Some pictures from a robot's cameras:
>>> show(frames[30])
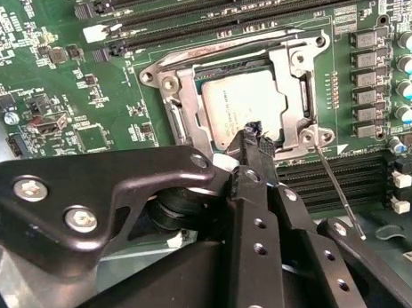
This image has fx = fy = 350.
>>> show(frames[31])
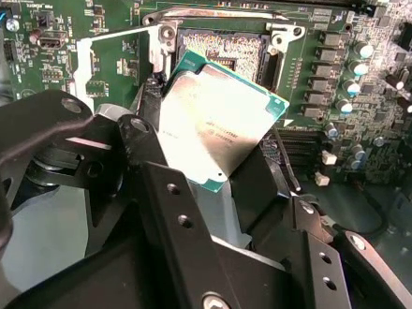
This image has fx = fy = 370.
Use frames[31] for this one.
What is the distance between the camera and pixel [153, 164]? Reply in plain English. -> Measured from the camera, pixel [153, 164] is 0.096 metres away.
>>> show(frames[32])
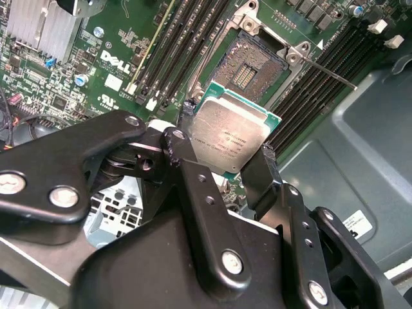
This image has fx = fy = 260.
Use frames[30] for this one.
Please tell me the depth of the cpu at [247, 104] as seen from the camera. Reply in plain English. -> The distance from the camera to the cpu at [247, 104] is 0.194 metres.
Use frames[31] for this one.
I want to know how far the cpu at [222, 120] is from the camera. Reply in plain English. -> The cpu at [222, 120] sits 0.144 metres from the camera.
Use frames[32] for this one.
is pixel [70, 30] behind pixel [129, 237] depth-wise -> Yes
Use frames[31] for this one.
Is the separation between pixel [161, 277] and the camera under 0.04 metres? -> No
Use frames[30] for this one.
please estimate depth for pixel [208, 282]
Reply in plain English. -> The estimated depth of pixel [208, 282] from the camera is 0.077 metres.
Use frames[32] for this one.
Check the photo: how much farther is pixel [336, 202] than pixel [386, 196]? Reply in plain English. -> The range offset of pixel [336, 202] beyond pixel [386, 196] is 0.031 metres.
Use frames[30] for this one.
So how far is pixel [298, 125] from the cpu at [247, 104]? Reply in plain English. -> Between pixel [298, 125] and the cpu at [247, 104], the distance is 0.034 metres.
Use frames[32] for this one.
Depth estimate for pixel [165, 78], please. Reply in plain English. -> From the lens, pixel [165, 78] is about 0.222 metres away.
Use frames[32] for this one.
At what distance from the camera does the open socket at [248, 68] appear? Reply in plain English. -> From the lens, the open socket at [248, 68] is about 0.219 metres away.
